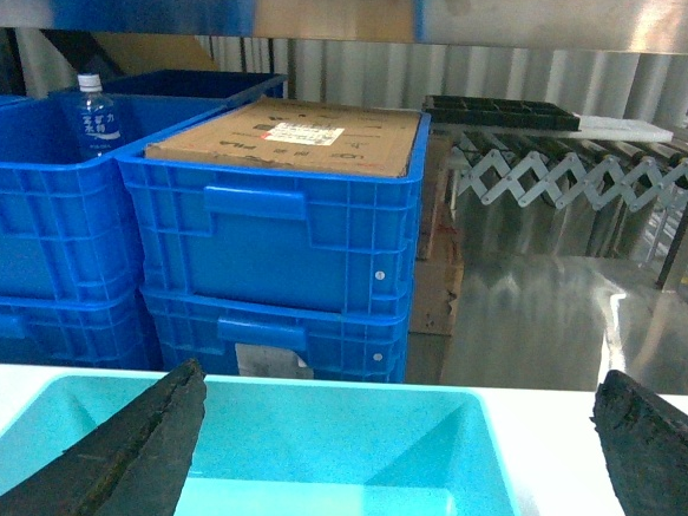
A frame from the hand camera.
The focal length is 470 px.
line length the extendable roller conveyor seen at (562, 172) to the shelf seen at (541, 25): 2.5 ft
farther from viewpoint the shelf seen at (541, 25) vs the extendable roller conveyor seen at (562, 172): the extendable roller conveyor
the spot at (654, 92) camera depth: 5.9 ft
